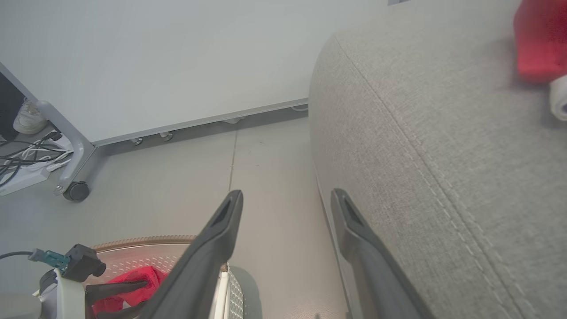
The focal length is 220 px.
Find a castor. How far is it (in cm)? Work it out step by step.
Pixel: (75, 191)
Edge pixels: (71, 200), (85, 182)
Apparent size = √((85 - 71)² + (200 - 182)²) = 23 px
Physical size ≈ 6.3 cm
Depth = focal length × physical size / apparent size = 220 × 6.3 / 23 = 60.3 cm
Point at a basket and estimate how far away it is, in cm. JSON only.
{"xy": [145, 241], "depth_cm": 33.9}
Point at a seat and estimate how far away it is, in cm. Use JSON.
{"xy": [421, 155], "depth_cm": 13.0}
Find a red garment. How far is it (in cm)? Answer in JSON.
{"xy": [133, 279], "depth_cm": 33.8}
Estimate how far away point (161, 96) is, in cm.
61.2
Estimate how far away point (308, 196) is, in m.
0.530
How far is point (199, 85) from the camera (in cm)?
60.0
